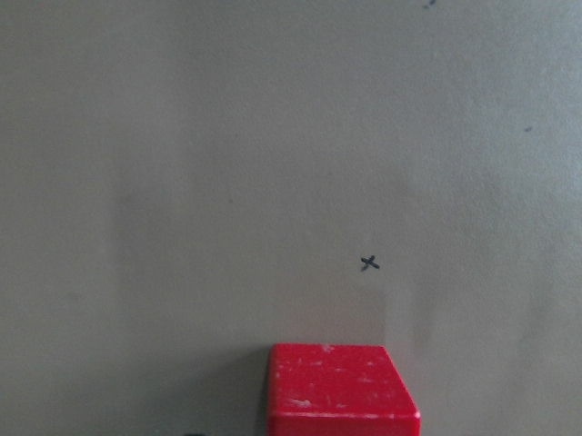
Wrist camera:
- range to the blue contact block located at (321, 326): not in view
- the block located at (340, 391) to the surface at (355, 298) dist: 0.045 meters
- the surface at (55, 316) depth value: 0.179 meters
